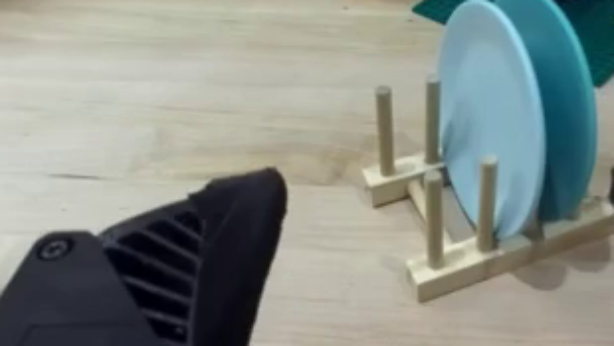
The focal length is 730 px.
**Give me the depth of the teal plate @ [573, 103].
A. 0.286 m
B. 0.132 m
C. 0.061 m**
A

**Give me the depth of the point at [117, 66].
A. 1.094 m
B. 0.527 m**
B

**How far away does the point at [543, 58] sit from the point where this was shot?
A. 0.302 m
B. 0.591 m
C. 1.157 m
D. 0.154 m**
A

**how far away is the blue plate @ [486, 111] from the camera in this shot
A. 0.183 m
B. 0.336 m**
B

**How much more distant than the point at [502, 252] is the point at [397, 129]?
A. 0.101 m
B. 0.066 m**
A

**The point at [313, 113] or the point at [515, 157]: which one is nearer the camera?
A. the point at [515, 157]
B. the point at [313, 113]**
A

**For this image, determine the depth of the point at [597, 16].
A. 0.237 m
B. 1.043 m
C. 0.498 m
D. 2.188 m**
C

